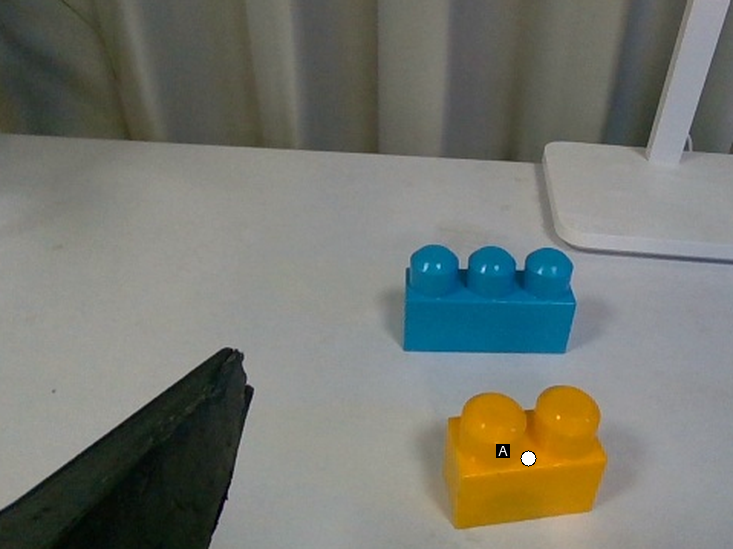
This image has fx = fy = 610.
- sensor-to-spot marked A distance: 24.9 cm
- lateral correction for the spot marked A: 2.8 cm right
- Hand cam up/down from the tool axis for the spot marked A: down
